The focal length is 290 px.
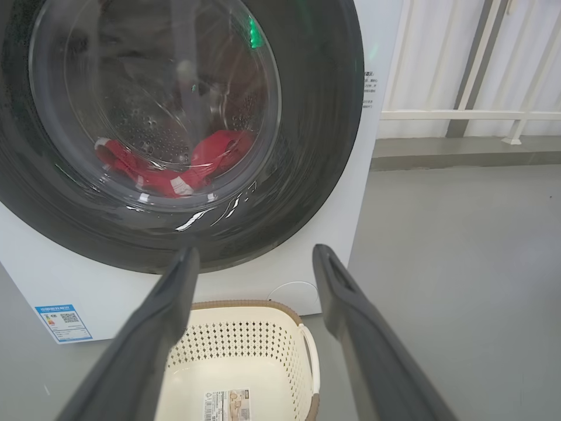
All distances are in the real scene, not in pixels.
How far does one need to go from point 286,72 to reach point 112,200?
0.31 metres

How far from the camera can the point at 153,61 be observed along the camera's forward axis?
36.5cm

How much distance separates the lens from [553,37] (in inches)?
47.33

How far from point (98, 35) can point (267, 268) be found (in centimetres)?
42.2

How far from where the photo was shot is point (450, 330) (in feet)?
2.10

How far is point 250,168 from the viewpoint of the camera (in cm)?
44.4

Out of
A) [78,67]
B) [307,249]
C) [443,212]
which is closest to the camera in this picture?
[78,67]

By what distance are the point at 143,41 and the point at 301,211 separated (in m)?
0.30

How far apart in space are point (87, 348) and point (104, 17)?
0.55 m

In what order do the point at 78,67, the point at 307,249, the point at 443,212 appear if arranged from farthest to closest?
the point at 443,212 → the point at 307,249 → the point at 78,67

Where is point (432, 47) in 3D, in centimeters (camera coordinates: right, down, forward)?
(62.4, -67.3, 121.6)

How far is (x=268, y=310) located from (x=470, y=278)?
0.61 metres

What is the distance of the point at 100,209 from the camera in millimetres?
404

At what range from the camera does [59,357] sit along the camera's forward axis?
0.49m

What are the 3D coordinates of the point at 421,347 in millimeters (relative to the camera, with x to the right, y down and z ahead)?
(297, 289, 596)

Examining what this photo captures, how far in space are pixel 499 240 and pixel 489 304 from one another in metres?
0.33

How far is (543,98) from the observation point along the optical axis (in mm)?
1351

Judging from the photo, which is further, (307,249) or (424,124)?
(424,124)

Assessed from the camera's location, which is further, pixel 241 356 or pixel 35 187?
pixel 241 356

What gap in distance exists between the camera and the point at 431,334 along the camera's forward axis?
2.068 feet

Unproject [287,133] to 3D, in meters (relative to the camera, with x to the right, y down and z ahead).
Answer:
(0.010, -0.107, 0.405)

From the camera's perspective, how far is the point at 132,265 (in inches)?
16.53

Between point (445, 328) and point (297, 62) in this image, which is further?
point (445, 328)
